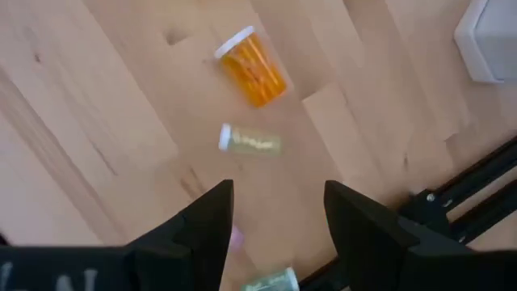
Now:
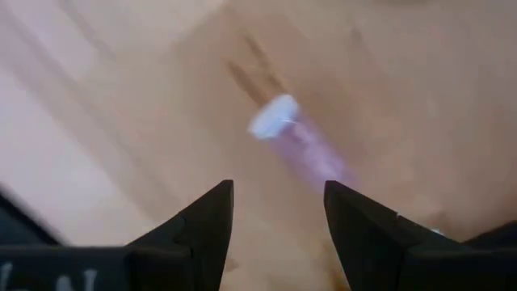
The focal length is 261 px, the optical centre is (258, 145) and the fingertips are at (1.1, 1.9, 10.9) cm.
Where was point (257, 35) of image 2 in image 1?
[195, 168]
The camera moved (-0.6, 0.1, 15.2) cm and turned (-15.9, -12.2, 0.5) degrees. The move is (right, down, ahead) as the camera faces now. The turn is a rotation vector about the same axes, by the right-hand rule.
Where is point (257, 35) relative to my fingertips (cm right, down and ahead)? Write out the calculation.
Same point in image 1: (195, 168)
Lens distortion: small
Corrected for the turn = (195, 168) rotated by (15.9, 12.2, -0.5) degrees = (252, 95)
Parallax in y = 95 − 35 = 60 px
Pixels from centre = 95 − 145 = -50 px
Depth = (focal length × move down − pixels from centre × move ahead) ÷ parallax = (261 × 0.1 − (-50) × 15.2) ÷ 60 = (26.1 − (-760)) ÷ 60 = 786.1 ÷ 60 = 13.1 cm
Right of the camera = (x − centre x) × depth ÷ focal length = (257 − 258) × 13.1 ÷ 261 = -0.1 cm
Down from the camera = (y − centre y) × depth ÷ focal length = (35 − 145) × 13.1 ÷ 261 = -5.5 cm
Offset = (right, down, depth) − fingertips = (-0.1, -5.5, 13.1) − (1.1, 1.9, 10.9) = (-1.2, -7.4, 2.2) cm
Would closing now pinch that exact spot? no
